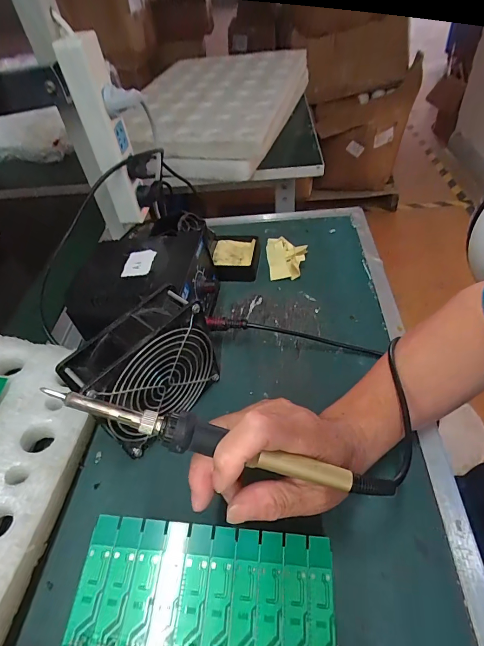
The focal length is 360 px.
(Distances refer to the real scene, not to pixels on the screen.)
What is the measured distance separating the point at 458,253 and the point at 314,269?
147.0cm

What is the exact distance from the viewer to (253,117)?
67.3cm

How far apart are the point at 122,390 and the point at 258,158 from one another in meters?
0.53

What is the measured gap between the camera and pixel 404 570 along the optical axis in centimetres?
26.5

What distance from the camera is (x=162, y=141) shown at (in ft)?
2.26

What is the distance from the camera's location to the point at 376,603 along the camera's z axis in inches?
10.06

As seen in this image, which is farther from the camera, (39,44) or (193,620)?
(39,44)

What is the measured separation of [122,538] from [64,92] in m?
0.46

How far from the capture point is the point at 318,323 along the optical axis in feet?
1.41

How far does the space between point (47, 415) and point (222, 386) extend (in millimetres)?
168

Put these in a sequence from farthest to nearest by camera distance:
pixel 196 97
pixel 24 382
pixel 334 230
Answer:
1. pixel 196 97
2. pixel 334 230
3. pixel 24 382

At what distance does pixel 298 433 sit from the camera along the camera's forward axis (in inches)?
8.27

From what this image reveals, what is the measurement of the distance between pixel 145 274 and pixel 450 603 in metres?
0.37

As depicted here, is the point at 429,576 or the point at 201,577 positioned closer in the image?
the point at 201,577

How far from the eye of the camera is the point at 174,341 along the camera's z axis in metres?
0.30

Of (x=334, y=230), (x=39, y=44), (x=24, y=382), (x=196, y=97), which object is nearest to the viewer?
(x=24, y=382)

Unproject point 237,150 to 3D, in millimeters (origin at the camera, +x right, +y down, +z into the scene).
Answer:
(-9, -302, 638)

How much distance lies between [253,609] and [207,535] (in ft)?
0.14

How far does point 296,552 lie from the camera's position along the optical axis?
212 mm

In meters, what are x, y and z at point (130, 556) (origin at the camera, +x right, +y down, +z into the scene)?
(-0.063, 0.133, 0.207)

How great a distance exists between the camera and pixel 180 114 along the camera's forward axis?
769mm

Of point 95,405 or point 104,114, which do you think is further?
point 104,114

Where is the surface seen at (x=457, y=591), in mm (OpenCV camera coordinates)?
(150, 187, 254)
